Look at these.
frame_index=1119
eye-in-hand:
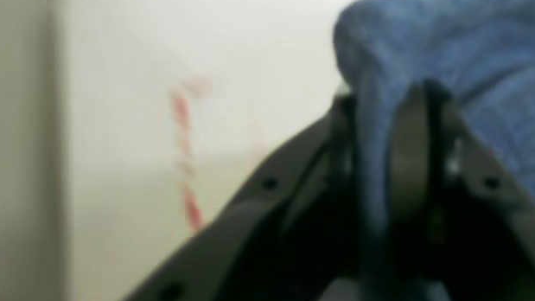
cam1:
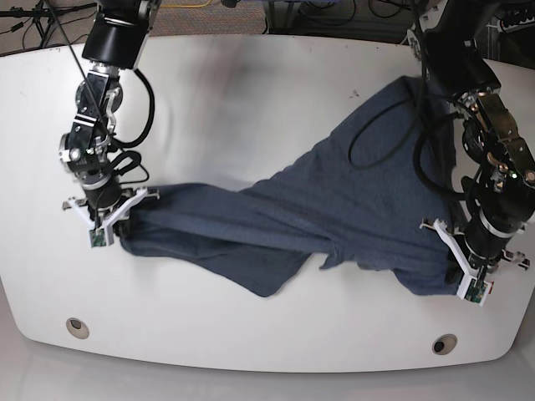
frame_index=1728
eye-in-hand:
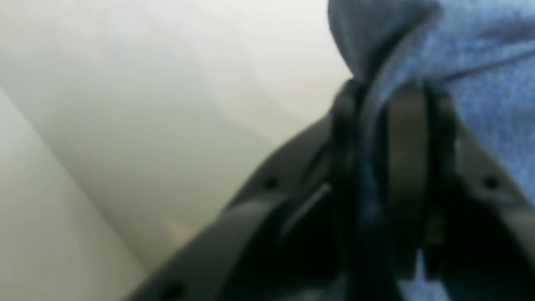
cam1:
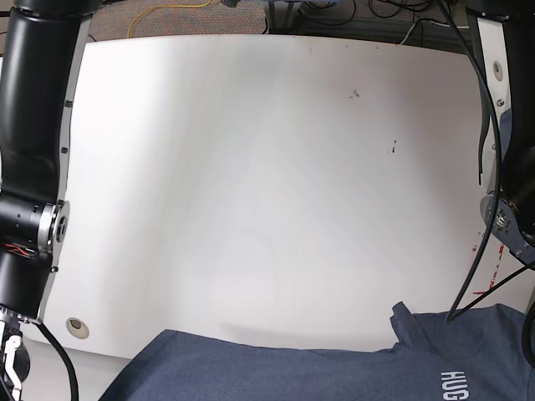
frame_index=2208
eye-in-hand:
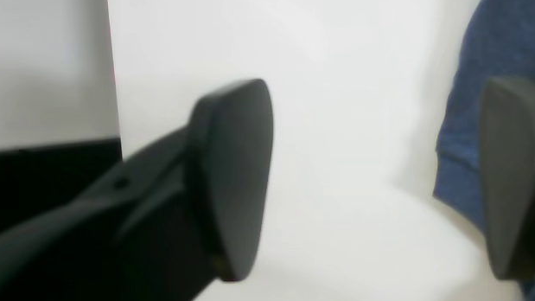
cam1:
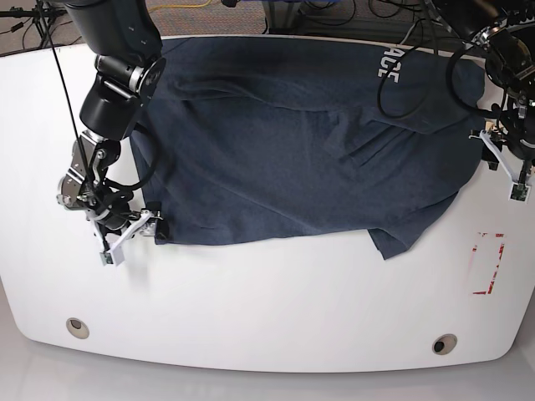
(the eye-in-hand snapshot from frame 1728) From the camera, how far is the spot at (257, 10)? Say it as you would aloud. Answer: Thirty-three centimetres.
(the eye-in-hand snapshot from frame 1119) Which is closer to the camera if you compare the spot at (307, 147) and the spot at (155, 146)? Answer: The spot at (307, 147).
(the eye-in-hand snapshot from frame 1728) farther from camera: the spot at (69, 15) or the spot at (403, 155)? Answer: The spot at (69, 15).
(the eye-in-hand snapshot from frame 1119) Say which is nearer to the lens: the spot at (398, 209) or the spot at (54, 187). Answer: The spot at (398, 209).
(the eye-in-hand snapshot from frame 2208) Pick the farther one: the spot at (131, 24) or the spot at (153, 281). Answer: The spot at (131, 24).
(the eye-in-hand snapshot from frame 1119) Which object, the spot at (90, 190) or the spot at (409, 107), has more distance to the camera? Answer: The spot at (90, 190).
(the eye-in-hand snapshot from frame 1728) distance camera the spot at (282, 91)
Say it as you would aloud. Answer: Thirty-six centimetres.
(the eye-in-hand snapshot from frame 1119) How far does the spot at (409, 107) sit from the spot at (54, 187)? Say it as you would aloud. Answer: Sixty-three centimetres.
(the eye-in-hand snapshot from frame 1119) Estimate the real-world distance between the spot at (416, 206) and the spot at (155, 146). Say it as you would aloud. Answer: Forty-three centimetres.
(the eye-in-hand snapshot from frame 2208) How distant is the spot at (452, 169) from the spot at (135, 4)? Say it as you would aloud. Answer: Twenty-seven centimetres.
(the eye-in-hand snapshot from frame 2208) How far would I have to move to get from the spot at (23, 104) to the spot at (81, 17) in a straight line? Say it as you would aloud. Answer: Ten centimetres.
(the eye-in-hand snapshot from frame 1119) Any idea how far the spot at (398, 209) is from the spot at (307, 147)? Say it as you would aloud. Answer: Two centimetres.
